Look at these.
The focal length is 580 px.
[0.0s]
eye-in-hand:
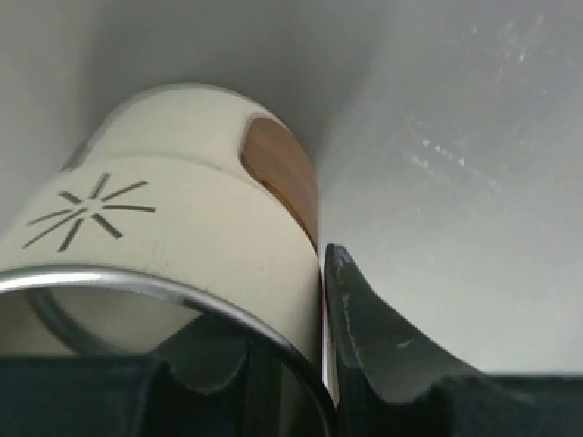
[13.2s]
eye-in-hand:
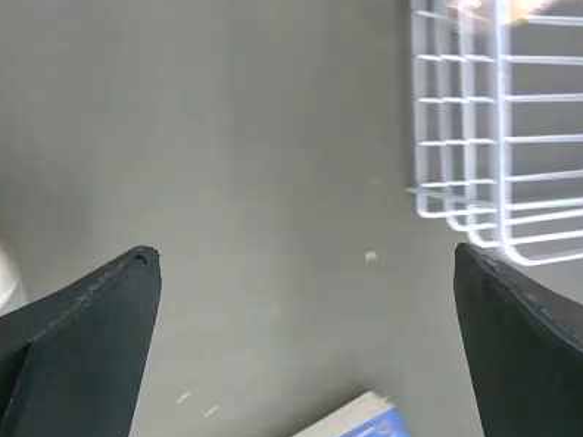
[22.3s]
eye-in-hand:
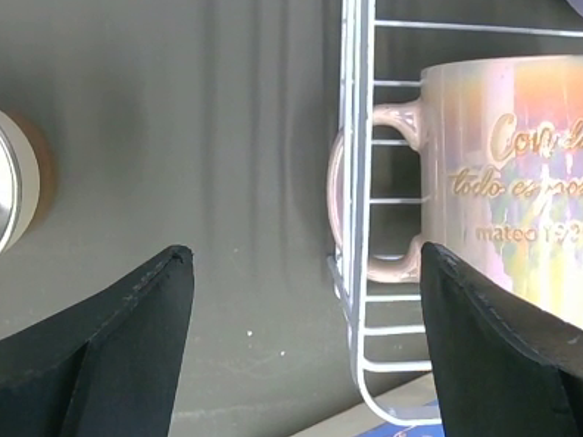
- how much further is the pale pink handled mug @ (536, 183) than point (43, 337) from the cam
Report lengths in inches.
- Relative to point (43, 337), the pale pink handled mug @ (536, 183) is further back by 4.9 in.
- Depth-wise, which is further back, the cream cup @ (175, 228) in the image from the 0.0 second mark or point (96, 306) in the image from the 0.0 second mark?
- Comparing the cream cup @ (175, 228) in the image from the 0.0 second mark with point (96, 306) in the image from the 0.0 second mark, the object at greater depth is point (96, 306) in the image from the 0.0 second mark.
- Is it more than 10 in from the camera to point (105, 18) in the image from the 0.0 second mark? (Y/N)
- N
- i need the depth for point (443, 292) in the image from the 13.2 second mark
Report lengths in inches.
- Point (443, 292) in the image from the 13.2 second mark appears at a camera distance of 17.1 in.
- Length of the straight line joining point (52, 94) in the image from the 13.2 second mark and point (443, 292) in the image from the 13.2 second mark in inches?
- The real-world distance between point (52, 94) in the image from the 13.2 second mark and point (443, 292) in the image from the 13.2 second mark is approximately 11.8 in.
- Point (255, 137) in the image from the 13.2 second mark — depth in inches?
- Point (255, 137) in the image from the 13.2 second mark appears at a camera distance of 14.4 in.
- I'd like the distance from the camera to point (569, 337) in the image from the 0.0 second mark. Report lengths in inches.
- The scene depth at point (569, 337) in the image from the 0.0 second mark is 7.9 in.
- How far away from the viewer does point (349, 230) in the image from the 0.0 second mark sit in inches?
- Seen from the camera, point (349, 230) in the image from the 0.0 second mark lies at a depth of 7.1 in.
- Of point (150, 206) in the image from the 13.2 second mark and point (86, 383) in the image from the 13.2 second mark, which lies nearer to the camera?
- Checking point (150, 206) in the image from the 13.2 second mark against point (86, 383) in the image from the 13.2 second mark, the one with less depth is point (86, 383) in the image from the 13.2 second mark.
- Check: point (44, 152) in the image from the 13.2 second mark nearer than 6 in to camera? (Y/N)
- N
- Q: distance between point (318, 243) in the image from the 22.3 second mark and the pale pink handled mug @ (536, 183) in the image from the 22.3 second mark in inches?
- The actual distance between point (318, 243) in the image from the 22.3 second mark and the pale pink handled mug @ (536, 183) in the image from the 22.3 second mark is close to 4.9 in.
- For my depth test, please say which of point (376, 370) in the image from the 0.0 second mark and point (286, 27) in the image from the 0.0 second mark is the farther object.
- Of the pair point (376, 370) in the image from the 0.0 second mark and point (286, 27) in the image from the 0.0 second mark, the one farther out is point (286, 27) in the image from the 0.0 second mark.
